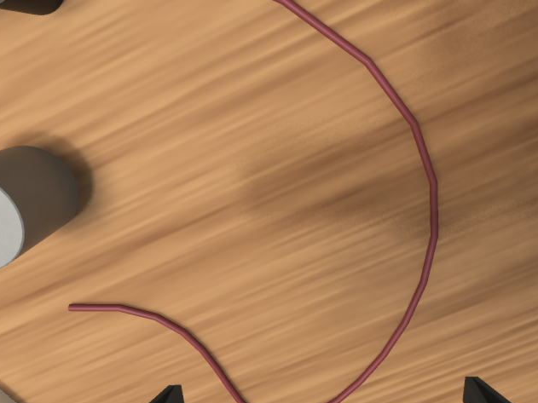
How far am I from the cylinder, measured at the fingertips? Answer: ~0.13 meters
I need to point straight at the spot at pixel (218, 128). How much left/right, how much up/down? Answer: 0.04 meters to the left; 0.05 meters up
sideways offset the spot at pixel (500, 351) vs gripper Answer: 0.10 meters to the right
